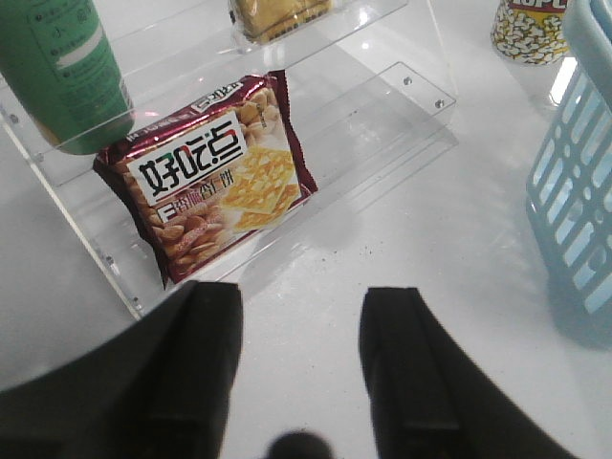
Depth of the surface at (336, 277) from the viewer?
Looks like 386 millimeters.
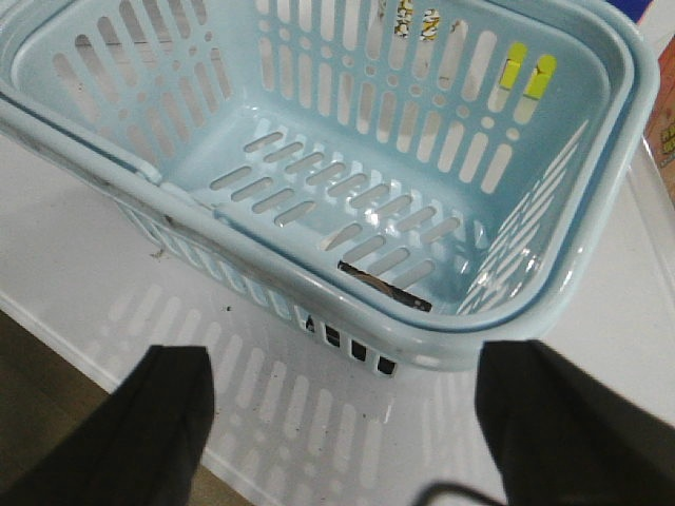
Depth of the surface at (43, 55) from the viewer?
Looks like 291 millimeters.
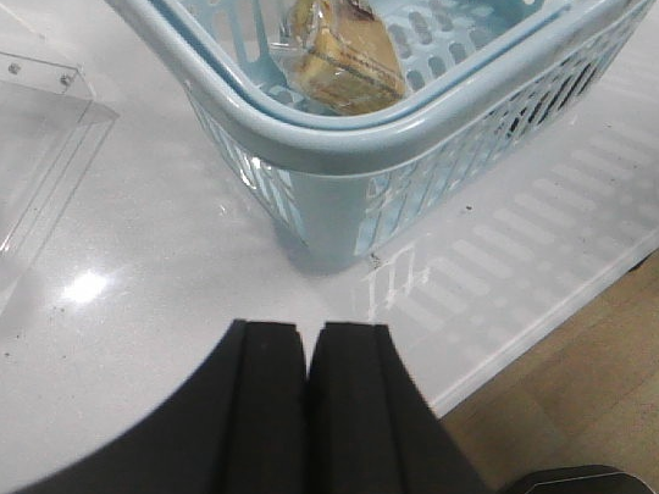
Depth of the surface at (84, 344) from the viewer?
Looks like 372 millimeters.
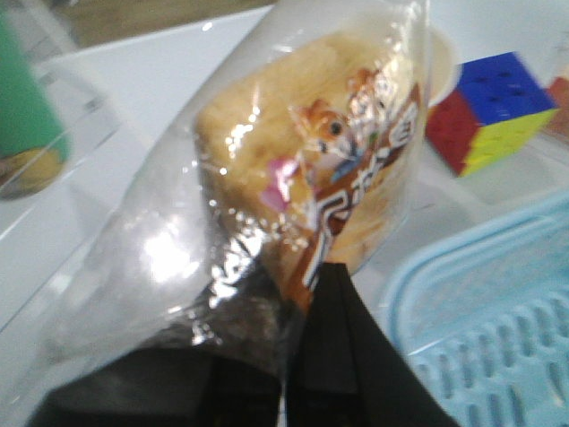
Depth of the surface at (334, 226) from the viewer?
Looks like 113 millimeters.
